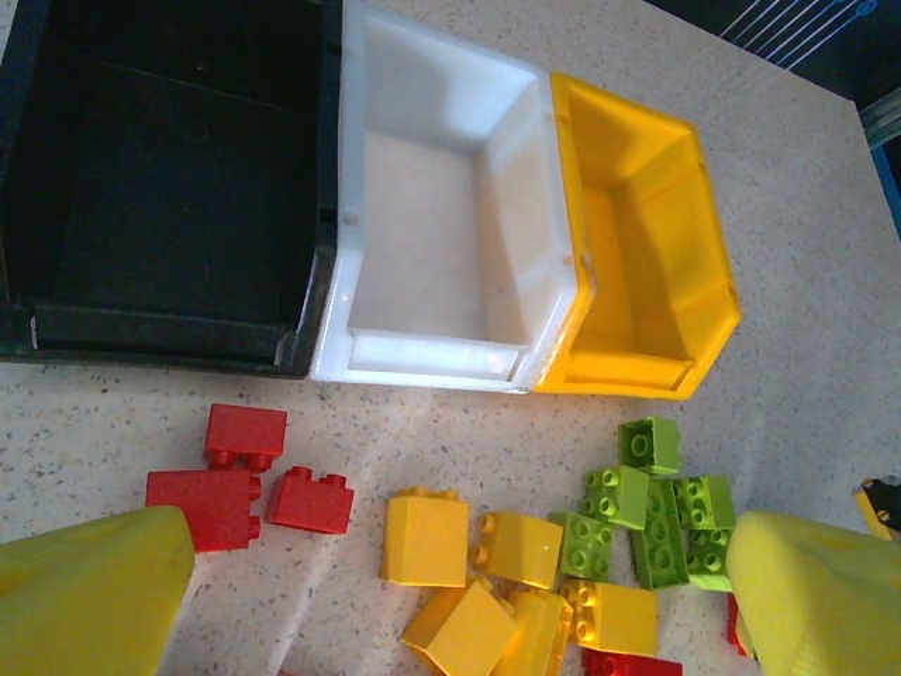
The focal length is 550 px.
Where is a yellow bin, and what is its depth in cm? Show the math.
Position in the image: (655, 313)
Edge pixels: (635, 395), (650, 109)
Size in pixels = √((650 - 635)² + (395 - 109)²) = 286 px
Physical size ≈ 18.2 cm
Distance from the camera = focal length · physical size / size in pixels = 550 · 18.2 / 286 = 35.0 cm
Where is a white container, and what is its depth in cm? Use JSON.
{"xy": [452, 295], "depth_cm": 33.4}
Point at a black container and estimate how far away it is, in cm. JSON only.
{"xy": [171, 126], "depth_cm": 28.8}
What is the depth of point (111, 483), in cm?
23.1
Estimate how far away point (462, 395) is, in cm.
31.7
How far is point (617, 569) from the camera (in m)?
0.325
